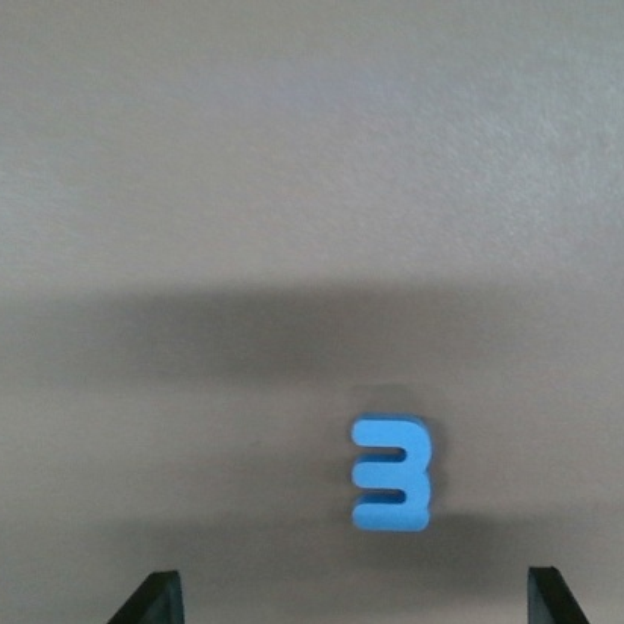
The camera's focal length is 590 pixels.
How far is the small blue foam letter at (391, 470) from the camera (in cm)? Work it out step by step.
Physical size ≈ 3.7 cm
Edges: (391, 414), (391, 529)
Size in pixels = 529 - 414 = 115 px
Distance from the camera = focal length × physical size / size in pixels = 590 × 3.7 / 115 = 19.0 cm
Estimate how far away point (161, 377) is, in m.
0.18
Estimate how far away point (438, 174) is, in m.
0.17
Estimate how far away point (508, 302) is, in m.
0.17
